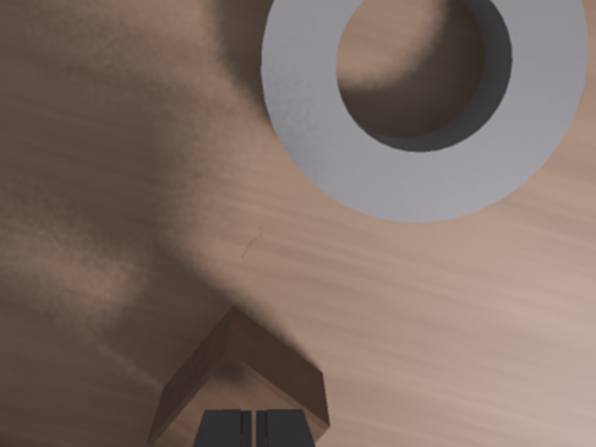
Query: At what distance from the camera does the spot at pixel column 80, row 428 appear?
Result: About 7.0 in.
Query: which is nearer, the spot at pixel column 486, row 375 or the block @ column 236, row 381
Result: The block @ column 236, row 381.
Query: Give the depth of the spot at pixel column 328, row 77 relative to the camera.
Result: About 5.5 in.
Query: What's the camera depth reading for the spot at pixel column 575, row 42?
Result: About 5.5 in.
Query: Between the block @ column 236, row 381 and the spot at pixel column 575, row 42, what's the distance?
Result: About 3.5 in.
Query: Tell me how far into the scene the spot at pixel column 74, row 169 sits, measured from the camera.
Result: About 6.4 in.
